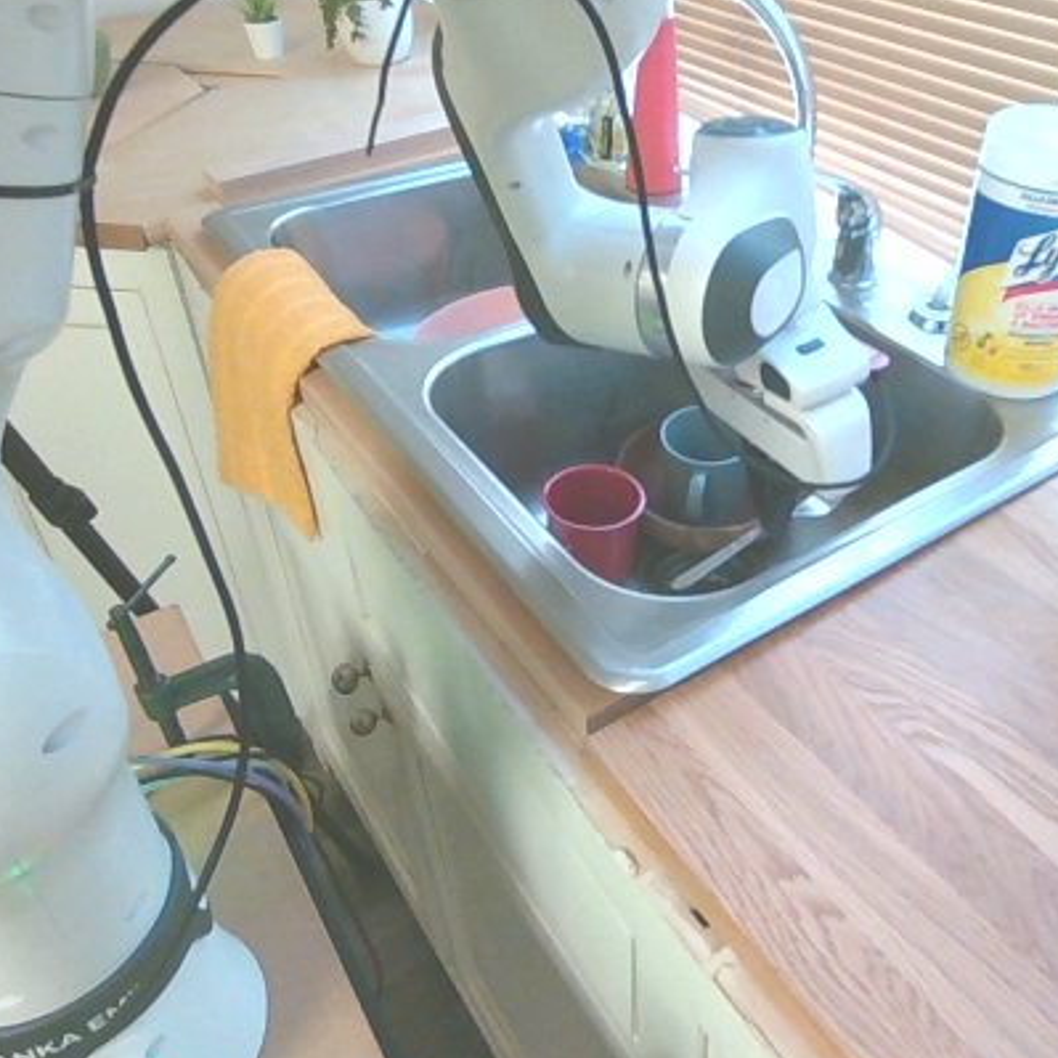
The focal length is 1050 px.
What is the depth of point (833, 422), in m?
0.716
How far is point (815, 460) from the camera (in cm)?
73.8
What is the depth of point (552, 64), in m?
0.466
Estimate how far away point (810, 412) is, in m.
0.712
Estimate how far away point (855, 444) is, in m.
0.729
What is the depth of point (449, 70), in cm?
52.2
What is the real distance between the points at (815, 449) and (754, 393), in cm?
8.4
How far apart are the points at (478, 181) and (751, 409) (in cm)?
28.7
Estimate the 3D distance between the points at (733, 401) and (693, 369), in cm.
5.8
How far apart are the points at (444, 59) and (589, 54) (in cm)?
9.9
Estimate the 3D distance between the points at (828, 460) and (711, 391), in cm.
15.2
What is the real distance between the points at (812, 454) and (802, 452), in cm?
1.4
